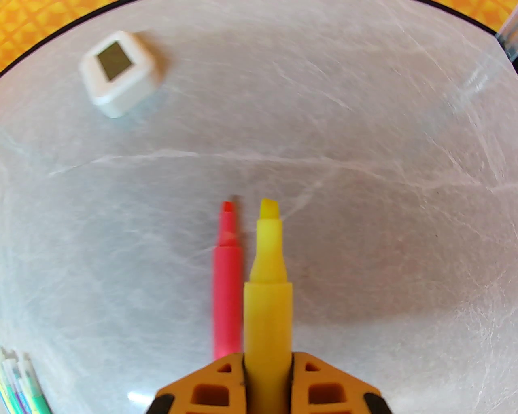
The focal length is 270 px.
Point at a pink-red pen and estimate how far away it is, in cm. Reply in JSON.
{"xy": [227, 311], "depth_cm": 13.8}
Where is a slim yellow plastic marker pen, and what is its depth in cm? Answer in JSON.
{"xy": [268, 292], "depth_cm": 7.9}
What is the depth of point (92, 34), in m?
0.206
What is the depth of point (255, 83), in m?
0.174
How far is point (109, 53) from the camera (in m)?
0.162
